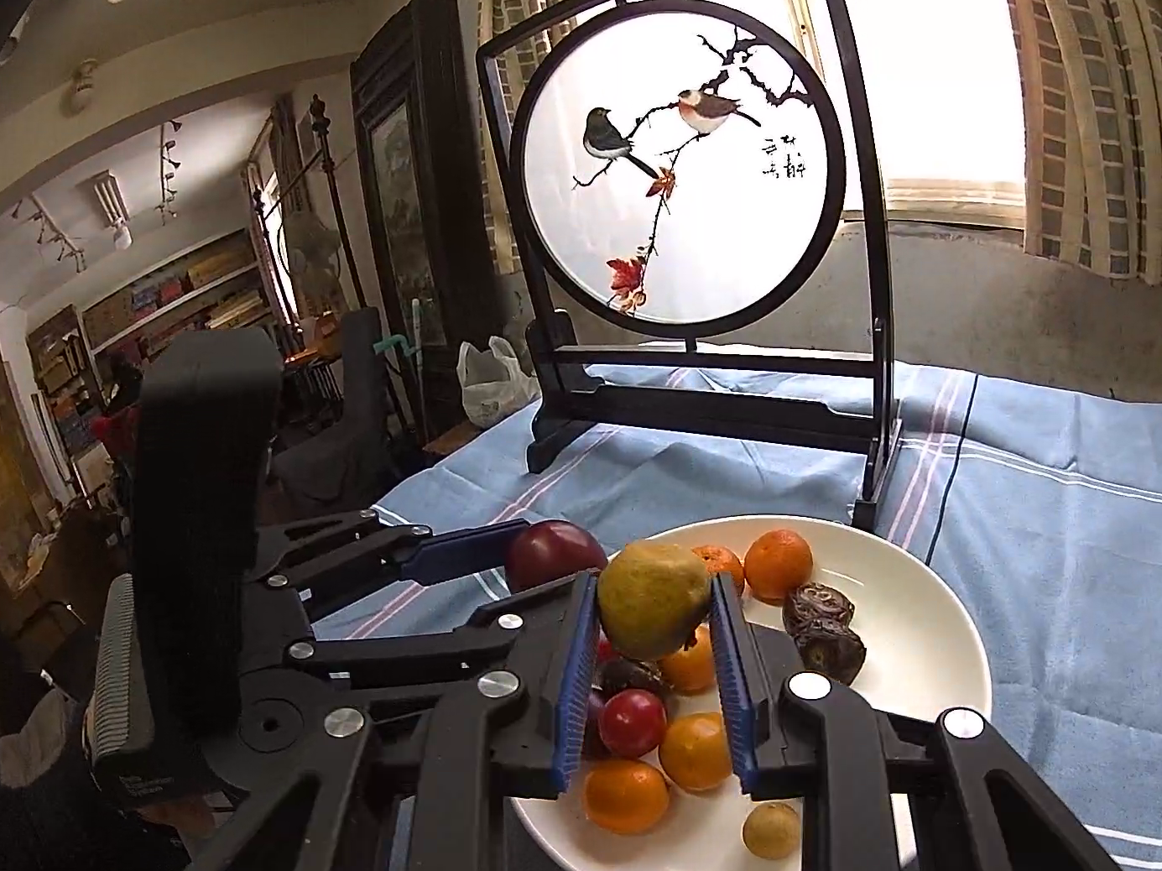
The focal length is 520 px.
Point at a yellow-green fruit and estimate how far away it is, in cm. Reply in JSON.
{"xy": [652, 598], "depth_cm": 10.9}
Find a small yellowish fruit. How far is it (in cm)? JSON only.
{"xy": [772, 830], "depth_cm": 16.7}
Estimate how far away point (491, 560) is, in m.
0.20
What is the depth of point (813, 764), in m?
0.07
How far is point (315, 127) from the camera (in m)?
1.49
